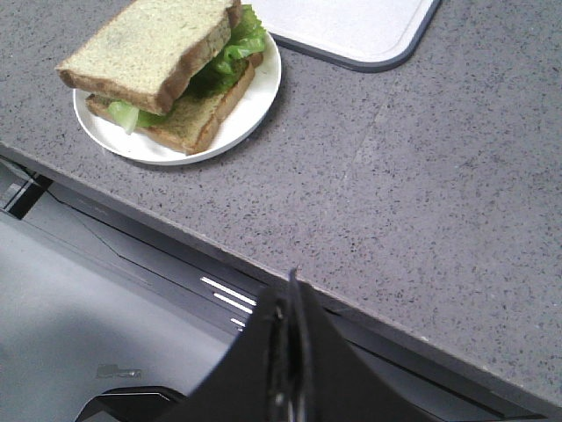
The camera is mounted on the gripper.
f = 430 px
So how far away from us is the spot at pixel <338, 211> in this picture?
A: 331 mm B: 74 mm C: 157 mm D: 700 mm
=> A
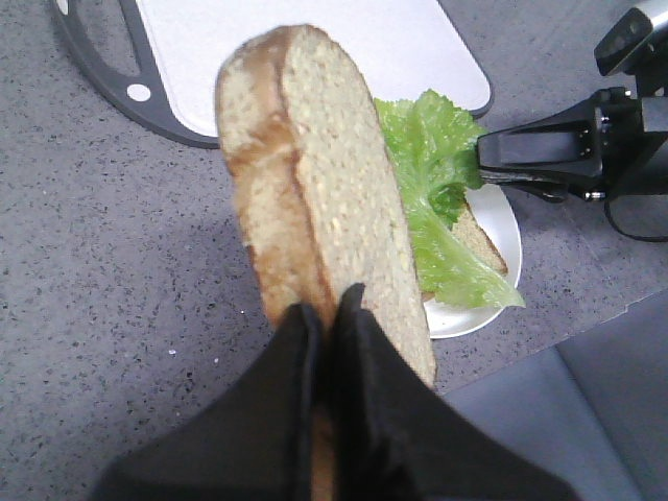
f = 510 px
So how far away from us is the spot at pixel <614, 79> in this picture?
A: 587 mm B: 283 mm
=> A
